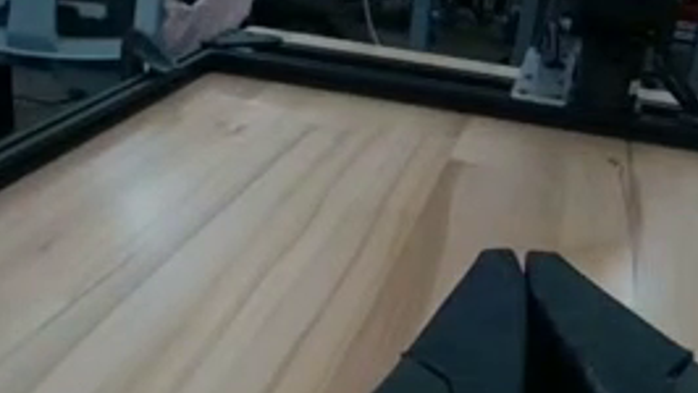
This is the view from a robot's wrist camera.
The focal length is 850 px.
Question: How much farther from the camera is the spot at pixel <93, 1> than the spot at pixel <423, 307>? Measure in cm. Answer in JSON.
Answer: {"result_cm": 143.9}

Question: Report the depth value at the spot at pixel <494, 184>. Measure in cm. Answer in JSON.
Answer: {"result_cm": 61.0}

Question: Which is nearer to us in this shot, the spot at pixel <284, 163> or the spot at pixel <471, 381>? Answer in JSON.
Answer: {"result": "spot at pixel <471, 381>"}

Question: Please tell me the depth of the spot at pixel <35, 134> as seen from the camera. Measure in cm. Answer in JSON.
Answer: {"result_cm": 59.8}

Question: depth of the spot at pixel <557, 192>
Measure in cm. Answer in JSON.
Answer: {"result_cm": 60.6}

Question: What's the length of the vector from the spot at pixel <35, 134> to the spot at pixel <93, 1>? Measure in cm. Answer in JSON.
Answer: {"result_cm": 139.2}

